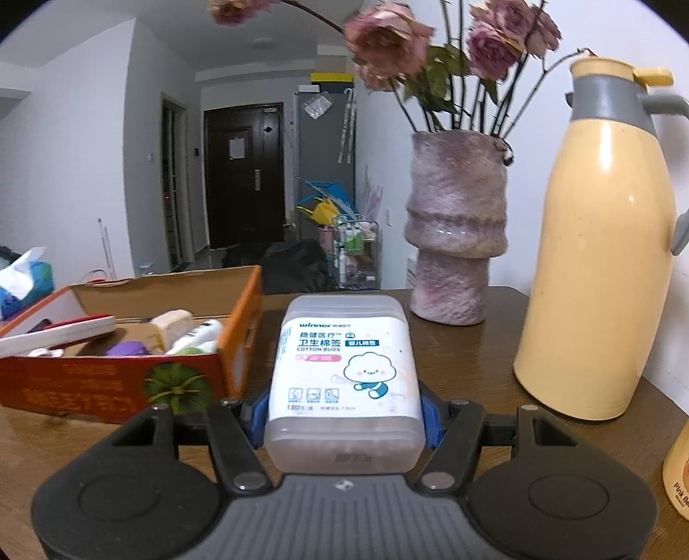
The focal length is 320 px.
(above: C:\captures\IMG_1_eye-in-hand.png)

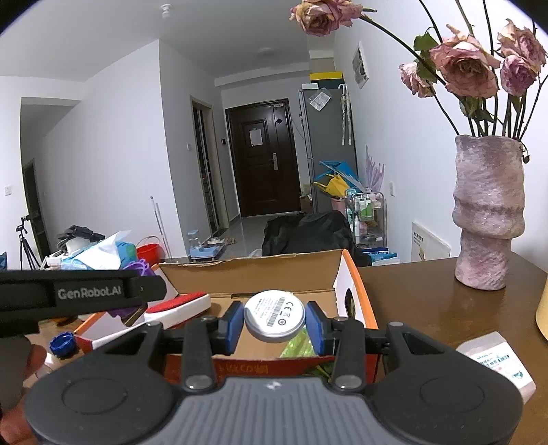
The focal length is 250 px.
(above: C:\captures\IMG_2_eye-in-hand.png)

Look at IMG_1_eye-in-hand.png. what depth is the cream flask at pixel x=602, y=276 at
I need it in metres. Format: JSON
{"estimate_m": 0.18}
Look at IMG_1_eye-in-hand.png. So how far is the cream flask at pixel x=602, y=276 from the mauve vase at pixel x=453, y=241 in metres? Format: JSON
{"estimate_m": 0.18}
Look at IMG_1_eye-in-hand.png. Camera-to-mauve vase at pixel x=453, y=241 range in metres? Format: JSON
{"estimate_m": 0.35}
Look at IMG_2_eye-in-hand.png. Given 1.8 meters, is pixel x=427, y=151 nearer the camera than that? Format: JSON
{"estimate": true}
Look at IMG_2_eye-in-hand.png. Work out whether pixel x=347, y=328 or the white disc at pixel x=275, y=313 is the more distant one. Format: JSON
{"estimate": "white disc at pixel x=275, y=313"}
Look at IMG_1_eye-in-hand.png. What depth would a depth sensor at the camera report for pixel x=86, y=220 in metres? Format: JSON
{"estimate_m": 2.04}
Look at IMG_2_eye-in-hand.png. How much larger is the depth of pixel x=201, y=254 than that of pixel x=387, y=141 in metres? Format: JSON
{"estimate_m": 1.27}
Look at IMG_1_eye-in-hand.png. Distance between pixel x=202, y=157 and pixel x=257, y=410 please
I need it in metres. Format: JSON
{"estimate_m": 4.88}
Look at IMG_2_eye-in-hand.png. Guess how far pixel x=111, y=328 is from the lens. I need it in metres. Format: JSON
{"estimate_m": 0.28}
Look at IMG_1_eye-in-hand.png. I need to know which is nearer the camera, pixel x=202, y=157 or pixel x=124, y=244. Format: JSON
{"estimate": "pixel x=124, y=244"}
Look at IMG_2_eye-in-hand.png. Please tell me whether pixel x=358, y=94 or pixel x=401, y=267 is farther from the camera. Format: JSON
{"estimate": "pixel x=358, y=94"}
